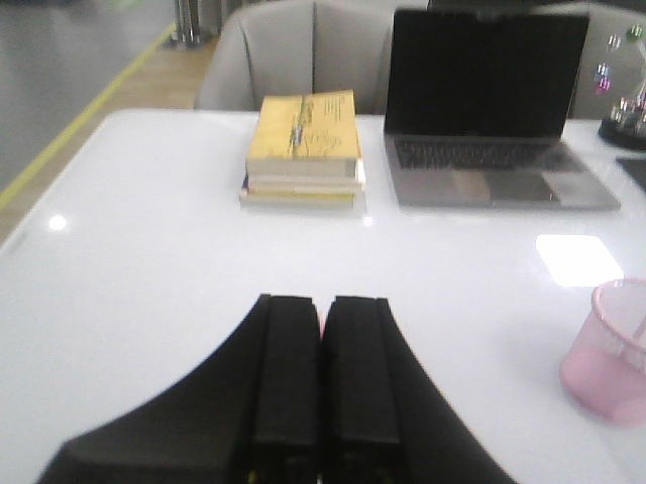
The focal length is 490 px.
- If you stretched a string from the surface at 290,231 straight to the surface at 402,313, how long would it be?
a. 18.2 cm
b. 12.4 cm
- a. 18.2 cm
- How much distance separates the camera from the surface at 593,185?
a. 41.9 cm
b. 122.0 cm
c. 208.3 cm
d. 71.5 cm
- d. 71.5 cm
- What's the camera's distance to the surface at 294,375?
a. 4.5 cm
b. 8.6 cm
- b. 8.6 cm
